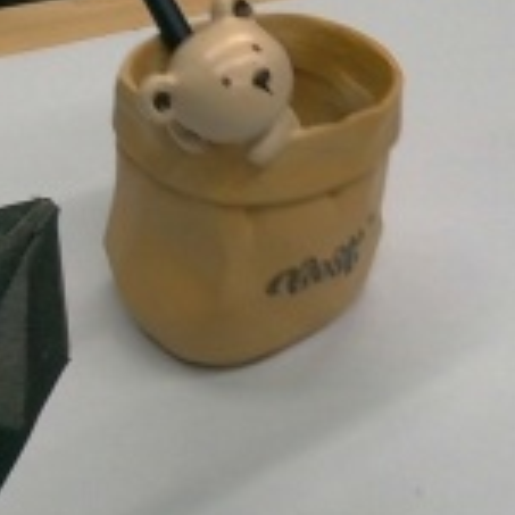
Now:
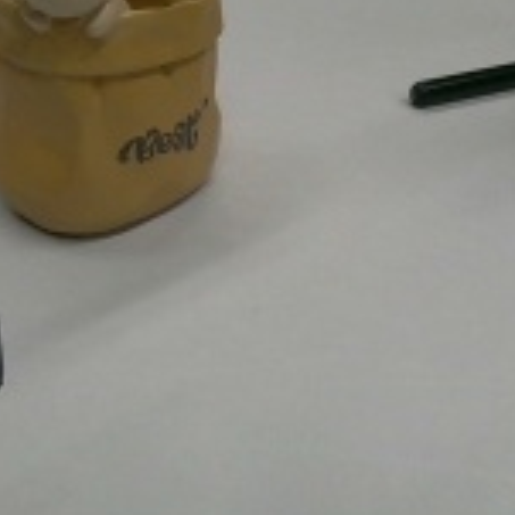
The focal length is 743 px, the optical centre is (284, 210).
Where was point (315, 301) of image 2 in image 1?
[490, 486]
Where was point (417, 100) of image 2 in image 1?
out of view
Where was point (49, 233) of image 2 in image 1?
[181, 361]
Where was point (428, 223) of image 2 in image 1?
out of view
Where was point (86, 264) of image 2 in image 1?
[219, 404]
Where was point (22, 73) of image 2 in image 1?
[164, 189]
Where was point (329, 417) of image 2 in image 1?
out of view
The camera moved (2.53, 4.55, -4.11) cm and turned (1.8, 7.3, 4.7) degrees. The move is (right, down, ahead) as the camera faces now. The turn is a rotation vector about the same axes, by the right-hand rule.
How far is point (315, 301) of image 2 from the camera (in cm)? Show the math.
Same point in image 1: (490, 486)
Lens distortion: small
Corrected for the turn = (490, 486) rotated by (-1.8, -7.3, -4.7) degrees = (415, 491)
Disparity in y = 491 − 301 = 190 px
Pixels from centre = 491 − 210 = 281 px
Depth = (focal length × move down − pixels from centre × move ahead) / disparity = (743 × 4.55 − 281 × (-4.11)) / 190 = (3380.65 − (-1154.91)) / 190 = 4535.56 / 190 = 23.9 cm
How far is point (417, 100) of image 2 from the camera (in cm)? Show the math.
Same point in image 1: out of view, so can't triangulate
Depth ≈ 34.8 cm
